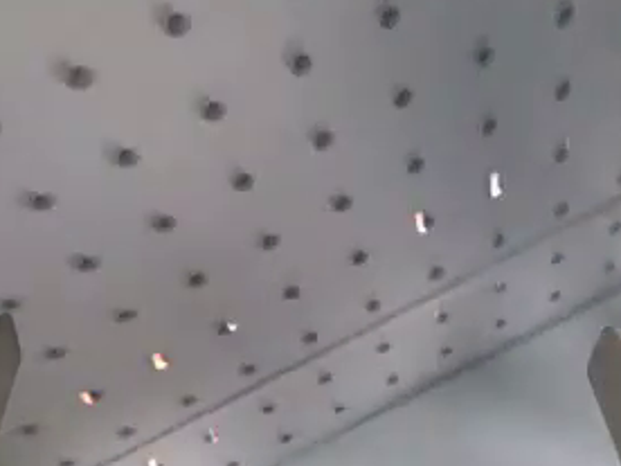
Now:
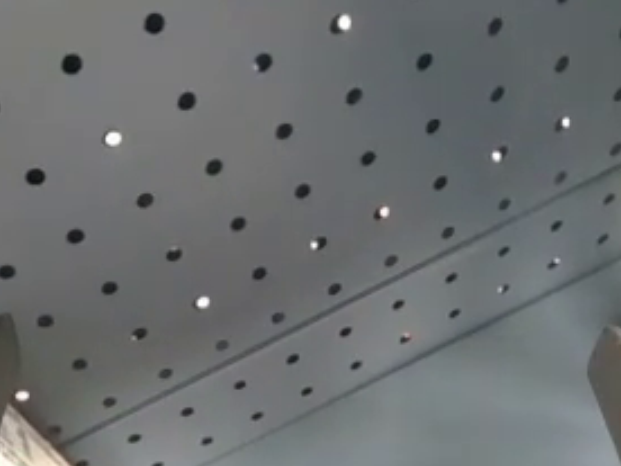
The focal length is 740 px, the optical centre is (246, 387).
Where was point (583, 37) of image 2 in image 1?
[588, 61]
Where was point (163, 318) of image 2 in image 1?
[123, 378]
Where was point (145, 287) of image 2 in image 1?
[97, 349]
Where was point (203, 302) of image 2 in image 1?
[165, 359]
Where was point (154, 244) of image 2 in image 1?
[104, 306]
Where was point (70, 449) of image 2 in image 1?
out of view
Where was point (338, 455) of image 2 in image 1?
out of view
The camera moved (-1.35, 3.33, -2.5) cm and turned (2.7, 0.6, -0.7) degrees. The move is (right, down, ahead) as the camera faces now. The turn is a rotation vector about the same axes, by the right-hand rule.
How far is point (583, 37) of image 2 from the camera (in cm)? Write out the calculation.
Same point in image 1: (588, 61)
Lens distortion: small
Corrected for the turn = (588, 61) rotated by (-2.7, -0.6, 0.7) degrees = (576, 107)
Disparity in y = 107 - 37 = 70 px
Pixels from centre = 107 - 387 = -280 px
Depth = (focal length × move down - pixels from centre × move ahead) / disparity = (740 × 3.33 - (-280) × (-2.5)) / 70 = (2464.2 - 700) / 70 = 1764.2 / 70 = 25.2 cm
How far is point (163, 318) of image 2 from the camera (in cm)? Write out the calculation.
Same point in image 1: (123, 378)
Lens distortion: small
Corrected for the turn = (123, 378) rotated by (-2.7, -0.6, 0.7) degrees = (115, 411)
Disparity in y = 411 - 318 = 93 px
Pixels from centre = 411 - 387 = 24 px
Depth = (focal length × move down - pixels from centre × move ahead) / disparity = (740 × 3.33 - 24 × (-2.5)) / 93 = (2464.2 - (-60)) / 93 = 2524.2 / 93 = 27.1 cm
